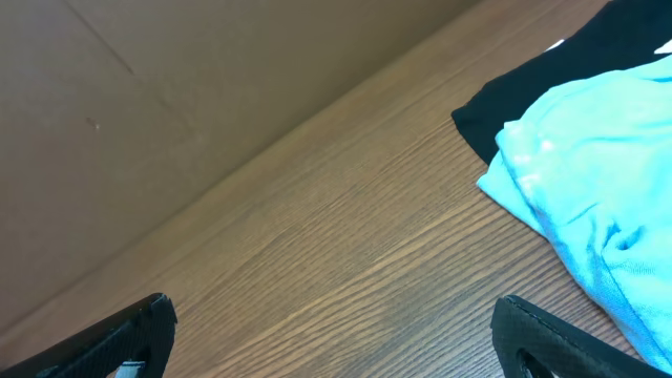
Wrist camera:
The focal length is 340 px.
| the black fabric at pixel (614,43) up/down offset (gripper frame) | Up by 6 cm. |
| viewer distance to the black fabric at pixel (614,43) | 34 cm. |
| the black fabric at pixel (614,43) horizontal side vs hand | Right. |
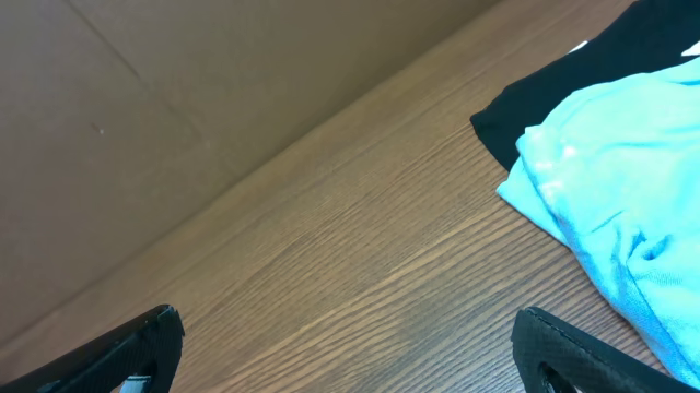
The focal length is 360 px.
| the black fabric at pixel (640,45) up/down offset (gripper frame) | Up by 6 cm. |
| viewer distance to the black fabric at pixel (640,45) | 34 cm. |
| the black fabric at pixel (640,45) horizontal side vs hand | Right. |
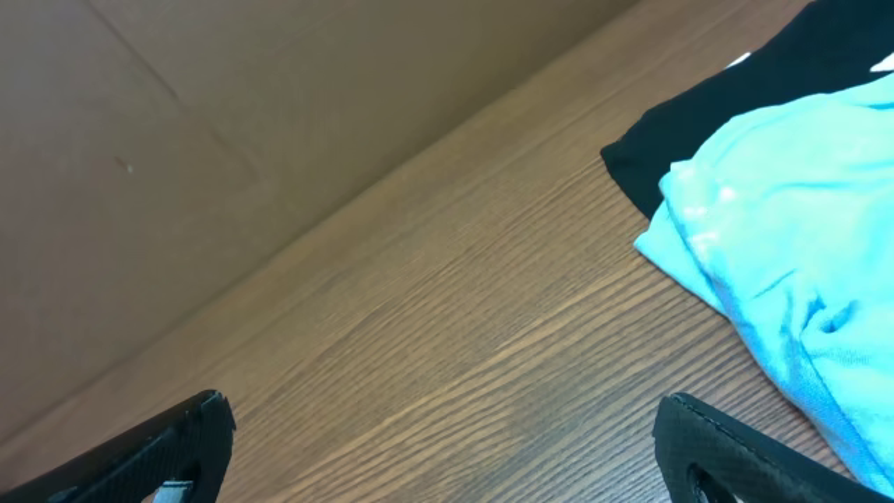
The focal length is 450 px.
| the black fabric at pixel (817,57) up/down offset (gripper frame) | Up by 6 cm. |
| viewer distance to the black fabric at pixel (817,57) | 34 cm. |
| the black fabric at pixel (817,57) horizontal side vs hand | Right. |
